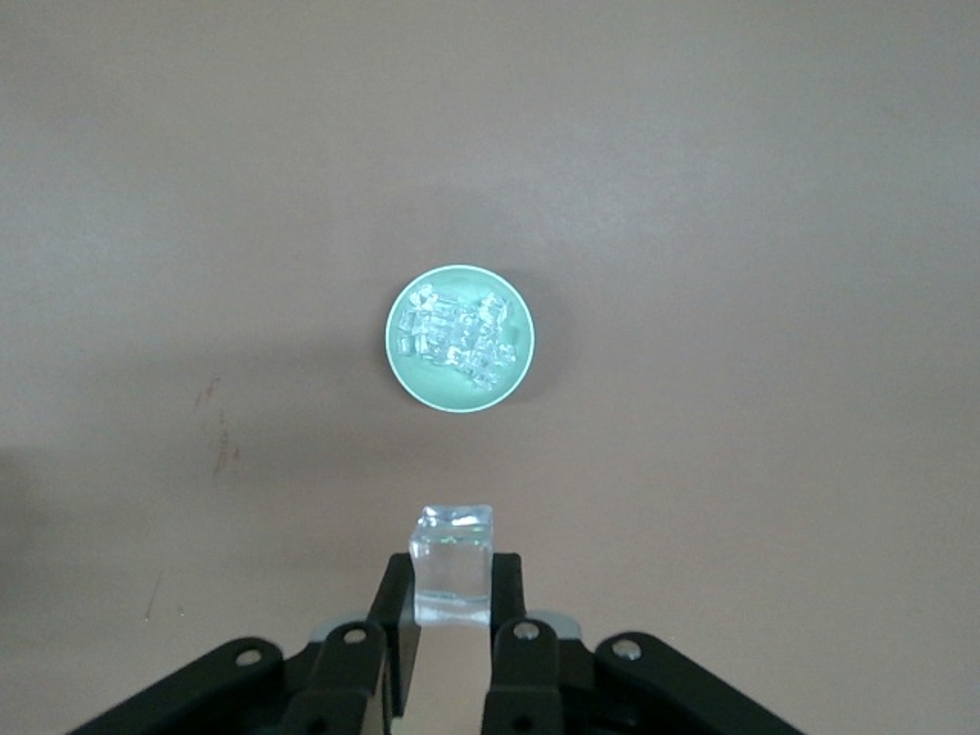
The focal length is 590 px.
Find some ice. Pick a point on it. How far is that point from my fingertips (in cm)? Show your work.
Where the fingertips would meet: at (454, 585), depth ≈ 16.4 cm
Ice: at (450, 544), depth ≈ 15.6 cm
Ahead = object depth - fingertip depth = 15.6 - 16.4 = -0.8 cm
Right of the fingertips ≈ 0.0 cm
Down from the fingertips ≈ -1.4 cm
Total distance = sqrt(ahead^2 + right^2 + down^2) = sqrt((-0.8)^2 + 0.0^2 + (-1.4)^2) = 1.6 cm
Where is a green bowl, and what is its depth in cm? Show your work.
Location: (440, 386)
Edges: (386, 339), (533, 339)
Apparent size = 533 - 386 = 147 px
True size ≈ 13.5 cm
Distance = focal length * true size / apparent size = 590 * 13.5 / 147 = 54.2 cm
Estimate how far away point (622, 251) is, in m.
0.574
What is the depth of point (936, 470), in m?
0.619
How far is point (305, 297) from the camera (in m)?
0.578
